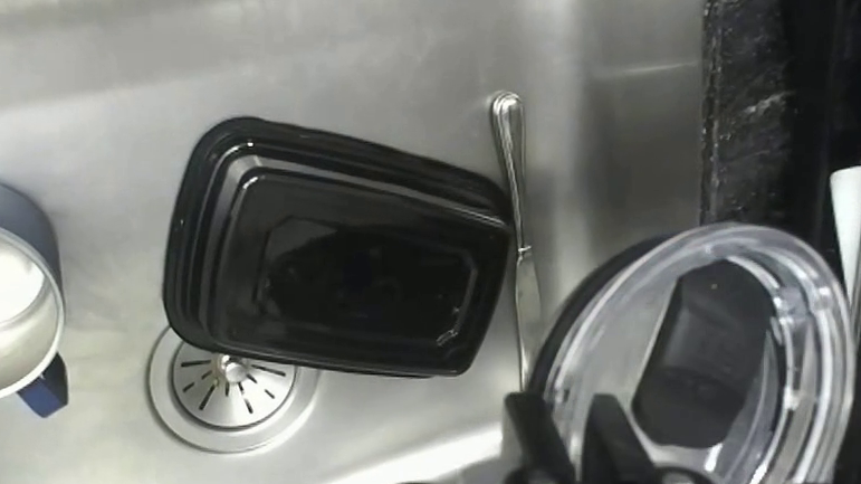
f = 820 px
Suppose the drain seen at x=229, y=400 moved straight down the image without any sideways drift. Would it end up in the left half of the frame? Yes
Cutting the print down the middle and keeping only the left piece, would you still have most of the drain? Yes
